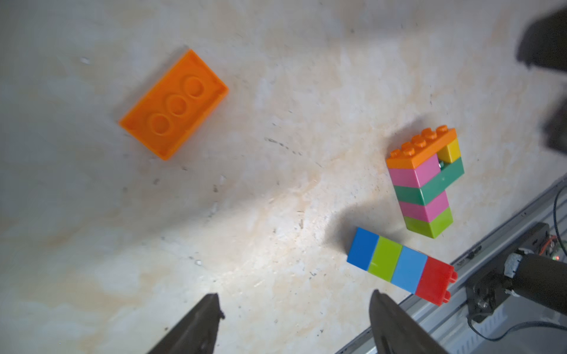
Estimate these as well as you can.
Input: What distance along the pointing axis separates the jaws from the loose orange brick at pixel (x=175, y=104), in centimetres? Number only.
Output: 7.4
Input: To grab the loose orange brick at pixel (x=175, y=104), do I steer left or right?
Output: left
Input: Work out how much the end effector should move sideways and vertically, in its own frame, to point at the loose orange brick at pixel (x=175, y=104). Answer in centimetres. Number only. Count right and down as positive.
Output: [-7.4, -7.5]
